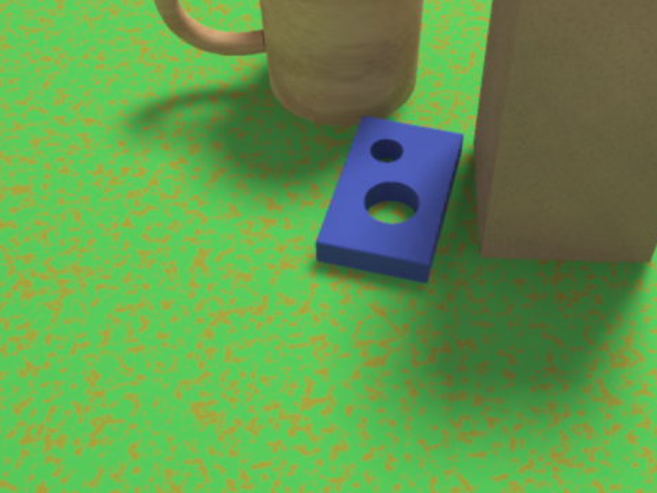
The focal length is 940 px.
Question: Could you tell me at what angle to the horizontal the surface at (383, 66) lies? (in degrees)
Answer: Roughly 89 deg

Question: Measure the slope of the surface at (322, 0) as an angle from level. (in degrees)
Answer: Roughly 89 deg

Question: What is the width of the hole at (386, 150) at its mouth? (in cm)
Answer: Roughly 1.4 centimetres

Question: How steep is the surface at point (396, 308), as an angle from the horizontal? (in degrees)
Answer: Roughly 0 deg

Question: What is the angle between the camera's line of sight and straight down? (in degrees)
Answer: Roughly 39 deg

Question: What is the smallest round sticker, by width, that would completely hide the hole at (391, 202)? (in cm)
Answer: Roughly 2.2 centimetres

